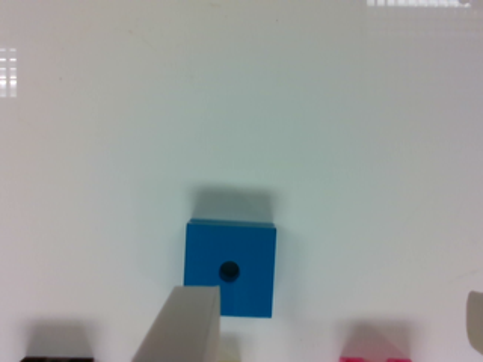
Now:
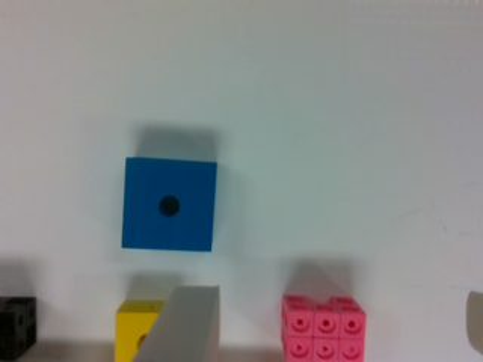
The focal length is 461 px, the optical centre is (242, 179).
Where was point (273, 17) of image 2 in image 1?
[331, 79]
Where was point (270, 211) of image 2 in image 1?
[327, 273]
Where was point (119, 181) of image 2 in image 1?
[176, 243]
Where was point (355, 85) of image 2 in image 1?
[413, 146]
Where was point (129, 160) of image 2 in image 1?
[189, 226]
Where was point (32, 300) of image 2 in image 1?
[90, 360]
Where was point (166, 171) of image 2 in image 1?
[227, 237]
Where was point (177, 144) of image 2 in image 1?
[233, 205]
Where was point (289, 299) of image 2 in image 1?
[346, 361]
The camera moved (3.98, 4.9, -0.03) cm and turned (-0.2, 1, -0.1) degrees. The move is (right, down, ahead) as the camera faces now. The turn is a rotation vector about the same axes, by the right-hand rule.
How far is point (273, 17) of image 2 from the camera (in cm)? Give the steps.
In image 1: (331, 79)
Lens distortion: small
Without the rotation = (331, 79) rotated by (0.2, -1, 0.1) degrees = (323, 78)
Shift in y = 78 - 17 = 61 px
Pixels from centre = 78 - 179 = -101 px
Depth = (focal length · move down - pixels from centre · move ahead) / shift = (461 · 4.9 - (-101) · (-0.03)) / 61 = (2258.9 - 3.03) / 61 = 2255.87 / 61 = 37.0 cm
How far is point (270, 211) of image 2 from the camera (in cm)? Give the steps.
In image 1: (327, 273)
Lens distortion: small
Without the rotation = (327, 273) rotated by (0.2, -1, 0.1) degrees = (318, 271)
Shift in y = 271 - 211 = 60 px
Pixels from centre = 271 - 179 = 92 px
Depth = (focal length · move down - pixels from centre · move ahead) / shift = (461 · 4.9 - 92 · (-0.03)) / 60 = (2258.9 - (-2.76)) / 60 = 2261.66 / 60 = 37.7 cm
